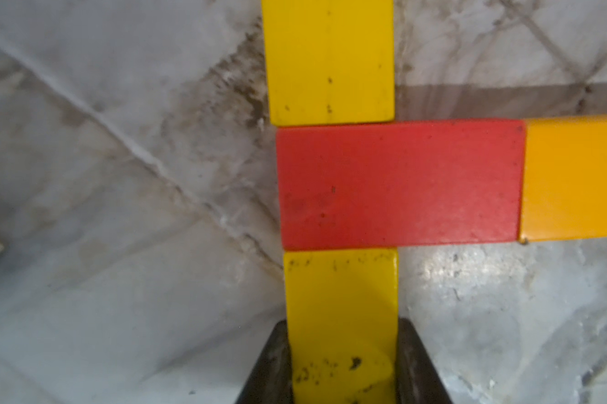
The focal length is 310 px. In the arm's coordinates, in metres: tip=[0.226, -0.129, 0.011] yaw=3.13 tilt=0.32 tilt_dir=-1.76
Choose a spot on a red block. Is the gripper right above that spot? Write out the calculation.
Red block: pixel (412, 183)
Where the gripper would land: (345, 336)
Offset right in the image ≈ 0.016 m
Offset up in the image ≈ 0.048 m
Image right, in the arm's axes = (cos(yaw), sin(yaw)) = (cos(3.13), sin(3.13)) = (-1.000, 0.012)
Image up, in the arm's axes = (-sin(yaw), cos(yaw)) = (-0.012, -1.000)
Move = offset right * image right + offset up * image up = 0.016 * (-1.000, 0.012) + 0.048 * (-0.012, -1.000) = (-0.017, -0.048) m
Goal = tip + move = (0.226, -0.129) + (-0.017, -0.048) = (0.209, -0.177) m
Distance to move = sqrt((-0.017)^2 + (-0.048)^2) = 0.051 m
Lined up (within 0.02 m)? 0.051 >= 0.02, so no
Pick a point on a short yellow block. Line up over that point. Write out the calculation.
Short yellow block: pixel (342, 285)
Where the gripper would land: (345, 336)
Offset right in the image ≈ -0.001 m
Offset up in the image ≈ 0.022 m
Image right, in the arm's axes = (cos(yaw), sin(yaw)) = (cos(3.13), sin(3.13)) = (-1.000, 0.012)
Image up, in the arm's axes = (-sin(yaw), cos(yaw)) = (-0.012, -1.000)
Move = offset right * image right + offset up * image up = -0.001 * (-1.000, 0.012) + 0.022 * (-0.012, -1.000) = (0.001, -0.022) m
Goal = tip + move = (0.226, -0.129) + (0.001, -0.022) = (0.227, -0.151) m
Distance to move = sqrt(0.001^2 + (-0.022)^2) = 0.022 m
Lined up before moving (within 0.02 m)? 0.022 >= 0.02, so no
